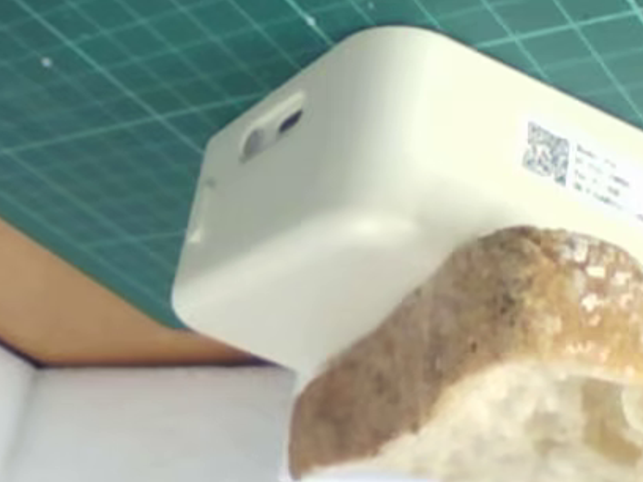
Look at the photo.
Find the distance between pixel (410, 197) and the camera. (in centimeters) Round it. 29 cm
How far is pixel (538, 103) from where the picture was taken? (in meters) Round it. 0.32 m
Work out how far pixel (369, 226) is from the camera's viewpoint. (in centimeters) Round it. 30 cm
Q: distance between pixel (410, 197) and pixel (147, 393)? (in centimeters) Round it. 36 cm
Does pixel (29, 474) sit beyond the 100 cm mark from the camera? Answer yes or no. No
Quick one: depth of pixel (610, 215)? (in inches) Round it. 13 in
